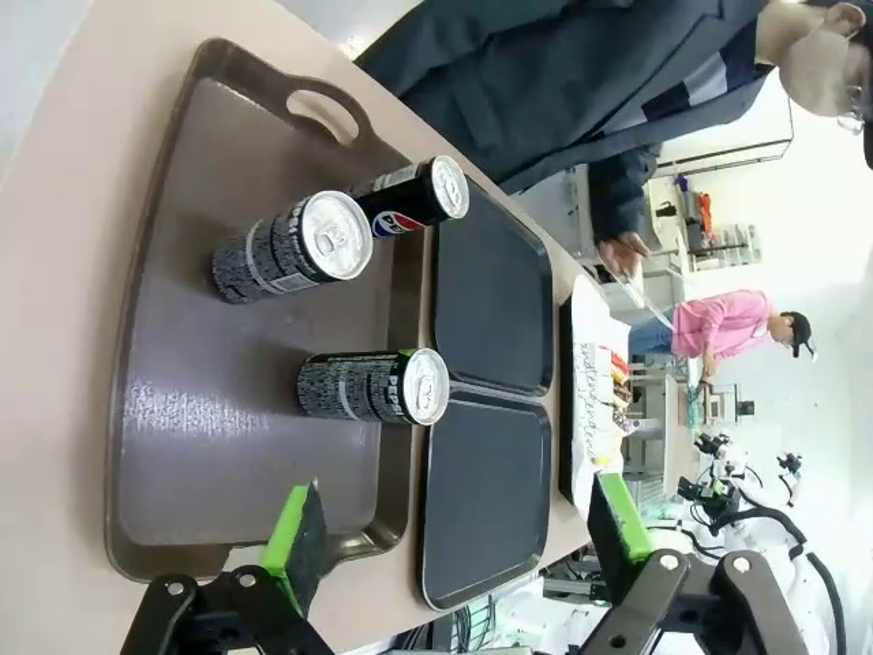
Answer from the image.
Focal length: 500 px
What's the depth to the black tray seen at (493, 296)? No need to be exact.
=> Roughly 0.67 m from the viewpoint.
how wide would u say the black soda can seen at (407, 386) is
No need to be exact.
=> 0.05 m or so.
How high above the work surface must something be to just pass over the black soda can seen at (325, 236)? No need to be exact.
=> It reaches 0.12 m.
